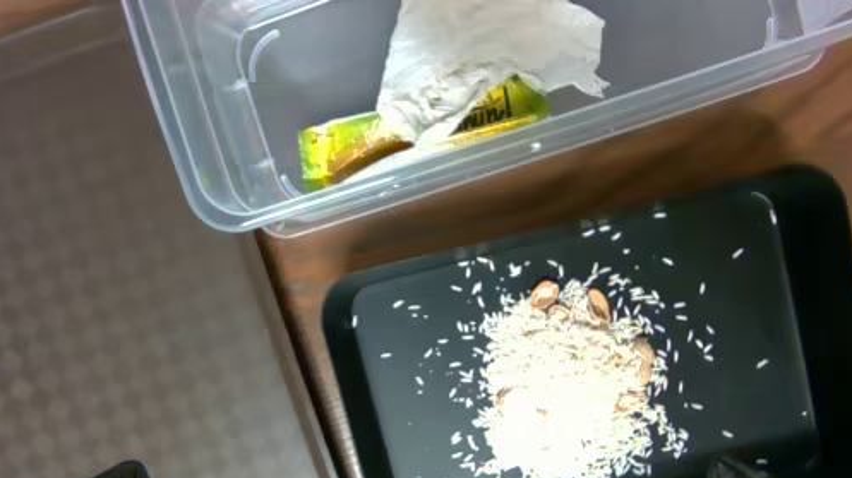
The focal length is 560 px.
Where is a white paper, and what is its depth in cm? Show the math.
Location: (468, 43)
Edges: (384, 71), (595, 71)
Size in pixels = 595 - 384 = 211 px
Real size ≈ 11.3 cm
Distance = focal length * real size / size in pixels = 560 * 11.3 / 211 = 30.0 cm
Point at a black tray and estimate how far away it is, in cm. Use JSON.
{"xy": [796, 408], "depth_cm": 32.5}
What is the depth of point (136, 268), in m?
0.321
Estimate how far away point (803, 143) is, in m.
0.313
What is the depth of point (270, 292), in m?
0.321
